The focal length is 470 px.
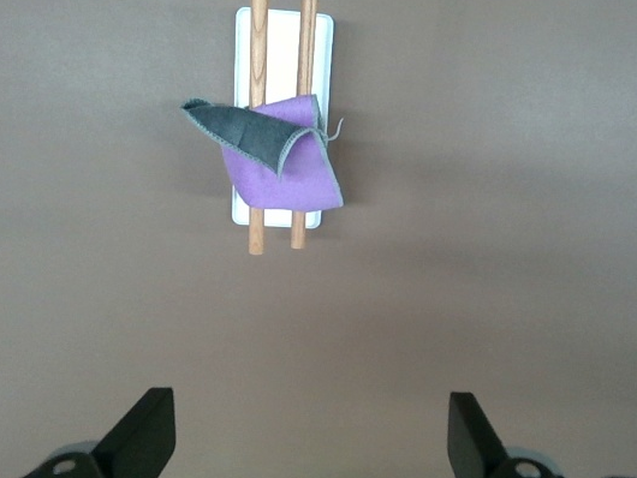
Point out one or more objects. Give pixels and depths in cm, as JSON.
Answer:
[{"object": "rack", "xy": [257, 57], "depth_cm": 40.4}]

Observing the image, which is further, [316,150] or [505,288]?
[505,288]

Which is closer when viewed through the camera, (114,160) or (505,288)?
(114,160)

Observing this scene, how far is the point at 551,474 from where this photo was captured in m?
0.102

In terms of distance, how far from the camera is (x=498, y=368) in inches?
24.52

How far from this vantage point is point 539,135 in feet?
1.801

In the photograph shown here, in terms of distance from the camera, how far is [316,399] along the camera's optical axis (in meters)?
0.630

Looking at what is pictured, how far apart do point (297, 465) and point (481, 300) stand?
346mm

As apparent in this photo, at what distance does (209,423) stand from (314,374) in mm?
159

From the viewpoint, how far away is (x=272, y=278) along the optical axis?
0.587m

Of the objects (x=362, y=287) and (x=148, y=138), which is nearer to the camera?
(x=148, y=138)

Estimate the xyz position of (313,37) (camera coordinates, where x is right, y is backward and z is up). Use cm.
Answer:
(-0.5, -42.7, 18.4)

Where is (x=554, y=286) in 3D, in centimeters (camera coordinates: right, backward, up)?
(31.1, -59.6, -6.3)

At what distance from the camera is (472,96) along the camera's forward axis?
0.537 m

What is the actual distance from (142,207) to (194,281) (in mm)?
108

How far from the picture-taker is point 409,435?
2.123ft

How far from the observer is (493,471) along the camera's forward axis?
109 mm

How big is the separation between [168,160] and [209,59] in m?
0.123
